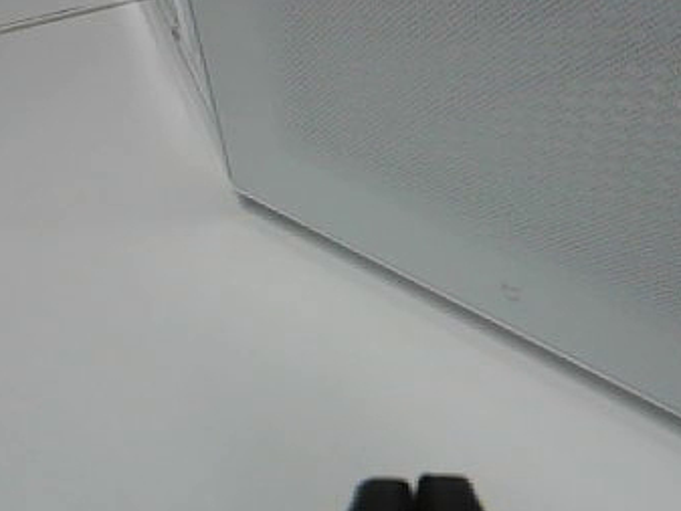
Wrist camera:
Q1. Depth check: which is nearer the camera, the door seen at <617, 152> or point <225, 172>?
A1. The door seen at <617, 152>.

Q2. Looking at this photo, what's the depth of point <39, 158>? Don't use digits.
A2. Fifty-seven centimetres.

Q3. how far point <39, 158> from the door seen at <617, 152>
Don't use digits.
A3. Thirty-five centimetres.

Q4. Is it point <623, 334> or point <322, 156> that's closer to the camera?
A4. Point <623, 334>.

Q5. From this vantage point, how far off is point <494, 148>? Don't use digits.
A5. Thirty-eight centimetres.

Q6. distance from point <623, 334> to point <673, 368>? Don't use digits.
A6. Two centimetres.

